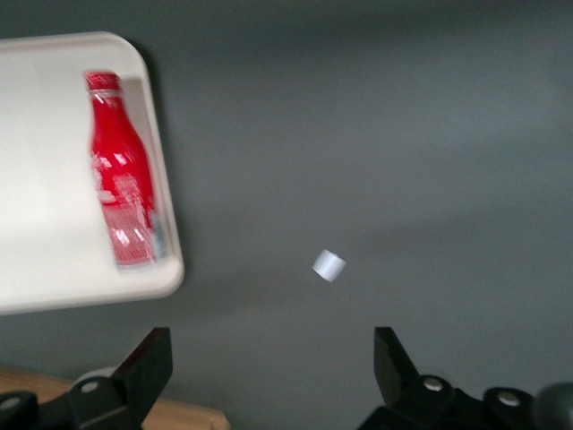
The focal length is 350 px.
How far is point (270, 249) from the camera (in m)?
0.390
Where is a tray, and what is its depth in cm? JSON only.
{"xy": [45, 224], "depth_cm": 36.9}
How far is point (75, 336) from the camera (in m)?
0.400
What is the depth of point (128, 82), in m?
0.343
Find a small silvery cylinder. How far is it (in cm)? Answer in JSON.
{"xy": [329, 265], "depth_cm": 39.8}
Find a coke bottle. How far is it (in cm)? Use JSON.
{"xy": [122, 179], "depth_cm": 32.2}
